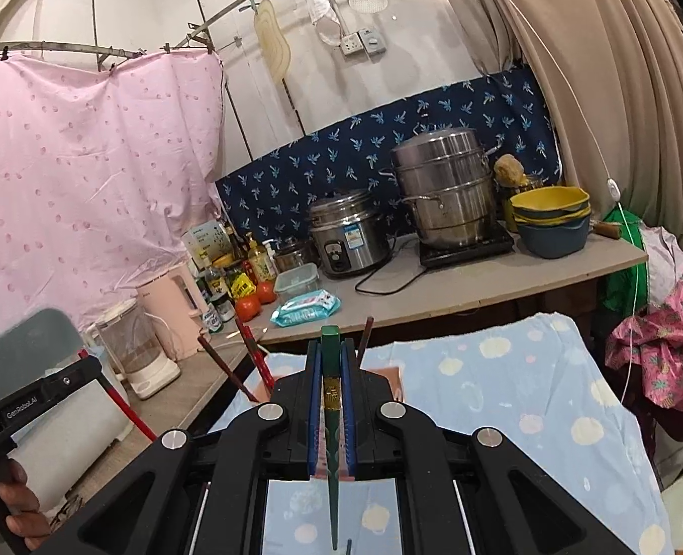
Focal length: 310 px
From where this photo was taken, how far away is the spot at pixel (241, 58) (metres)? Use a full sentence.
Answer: Looking through the camera, the spot at pixel (241, 58) is about 1.160m away.
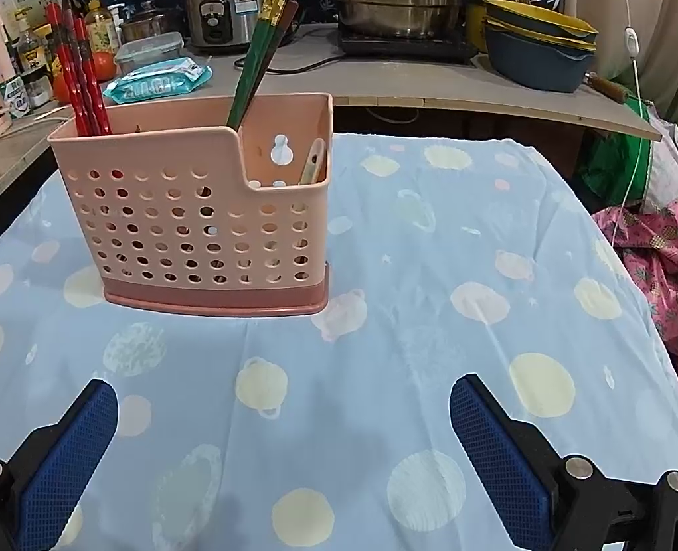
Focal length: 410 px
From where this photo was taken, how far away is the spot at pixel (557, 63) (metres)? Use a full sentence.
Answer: Looking through the camera, the spot at pixel (557, 63) is about 0.601m away.
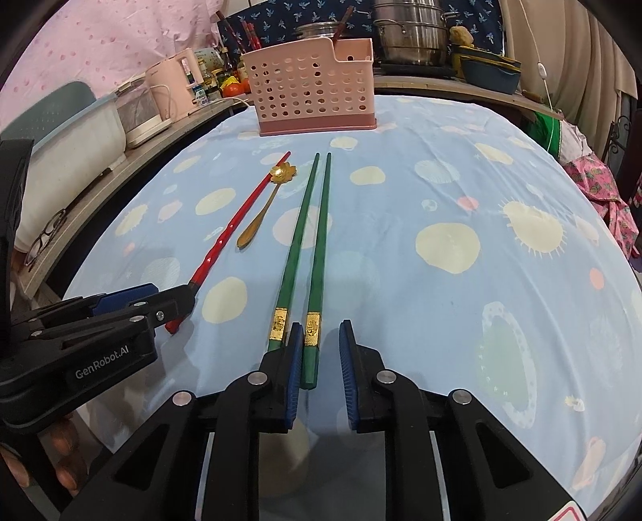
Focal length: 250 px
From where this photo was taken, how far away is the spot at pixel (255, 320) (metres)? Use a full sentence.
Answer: Looking through the camera, the spot at pixel (255, 320) is about 0.139m away.
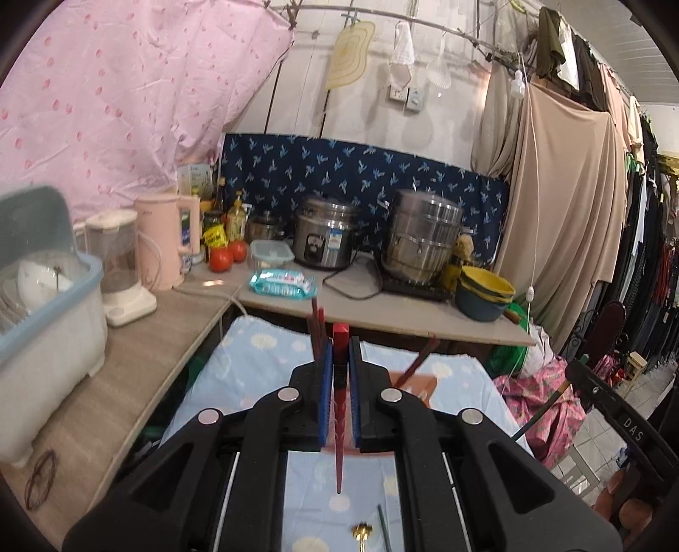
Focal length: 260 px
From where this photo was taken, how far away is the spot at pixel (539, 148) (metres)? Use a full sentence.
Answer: Looking through the camera, the spot at pixel (539, 148) is about 0.879m away.
